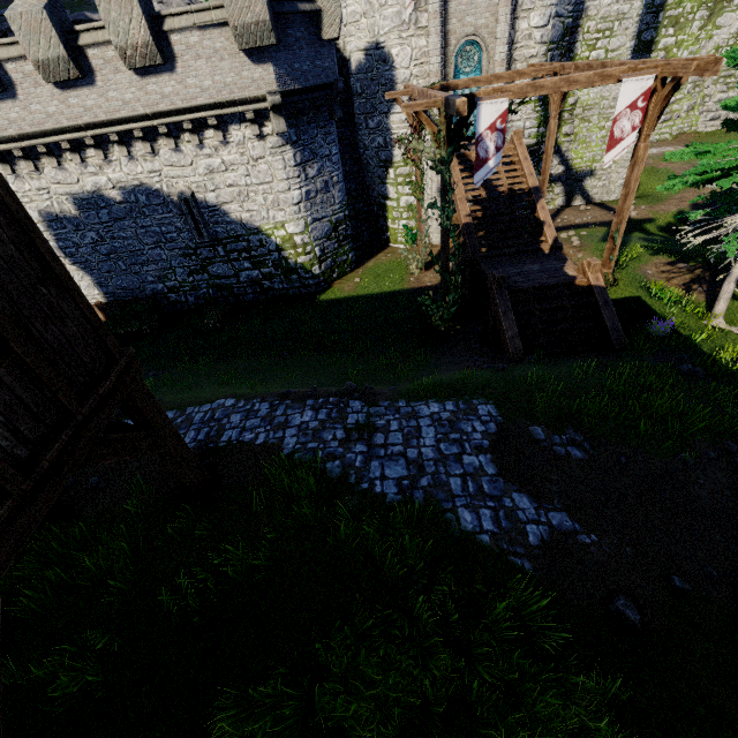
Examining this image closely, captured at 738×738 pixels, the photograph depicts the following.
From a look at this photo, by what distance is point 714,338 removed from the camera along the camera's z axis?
11.4m

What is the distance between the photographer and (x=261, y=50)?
1305 cm

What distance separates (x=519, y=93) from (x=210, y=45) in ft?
35.3

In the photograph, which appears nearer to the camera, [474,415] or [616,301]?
[474,415]

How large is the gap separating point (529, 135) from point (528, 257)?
31.3 feet

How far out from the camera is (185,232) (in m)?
17.3

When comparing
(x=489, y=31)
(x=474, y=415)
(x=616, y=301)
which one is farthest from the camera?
(x=489, y=31)

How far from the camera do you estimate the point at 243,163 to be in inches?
614

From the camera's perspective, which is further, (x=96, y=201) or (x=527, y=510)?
(x=96, y=201)

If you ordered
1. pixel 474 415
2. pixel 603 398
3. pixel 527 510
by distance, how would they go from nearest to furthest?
pixel 527 510, pixel 474 415, pixel 603 398

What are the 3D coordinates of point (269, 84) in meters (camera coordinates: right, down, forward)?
(-3.69, -10.52, 13.66)

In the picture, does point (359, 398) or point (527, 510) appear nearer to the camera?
point (527, 510)

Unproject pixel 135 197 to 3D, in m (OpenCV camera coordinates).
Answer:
(-10.29, -7.55, 16.27)

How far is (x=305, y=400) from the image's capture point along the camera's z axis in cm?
866

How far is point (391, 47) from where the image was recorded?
54.5ft

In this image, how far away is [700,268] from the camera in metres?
14.7

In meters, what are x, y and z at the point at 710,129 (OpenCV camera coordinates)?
(26.10, -18.27, 28.17)

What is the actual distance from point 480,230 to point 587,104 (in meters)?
13.3

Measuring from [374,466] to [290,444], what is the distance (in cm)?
183

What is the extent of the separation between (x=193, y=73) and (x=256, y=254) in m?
6.99

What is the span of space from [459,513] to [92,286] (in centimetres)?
2121

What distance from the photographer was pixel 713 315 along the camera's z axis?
11859mm

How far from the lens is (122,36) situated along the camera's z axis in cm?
1223
